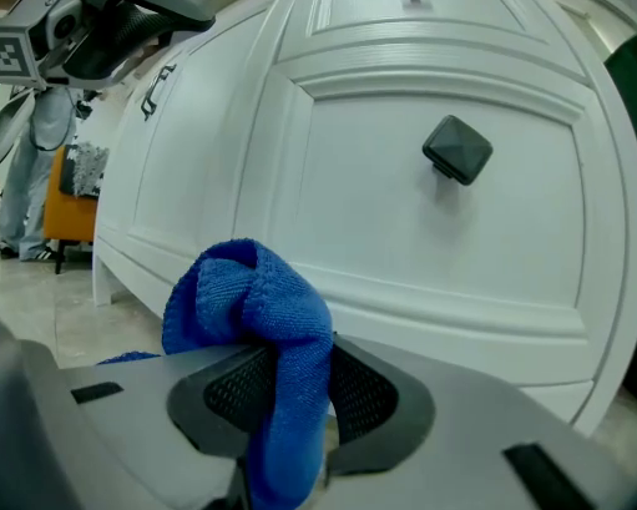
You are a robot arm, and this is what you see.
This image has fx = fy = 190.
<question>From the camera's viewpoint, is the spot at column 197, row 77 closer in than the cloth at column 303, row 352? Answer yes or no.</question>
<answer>No</answer>
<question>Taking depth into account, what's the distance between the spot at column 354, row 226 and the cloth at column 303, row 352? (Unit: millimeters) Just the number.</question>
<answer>75</answer>
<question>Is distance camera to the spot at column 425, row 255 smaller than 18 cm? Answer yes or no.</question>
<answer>Yes</answer>
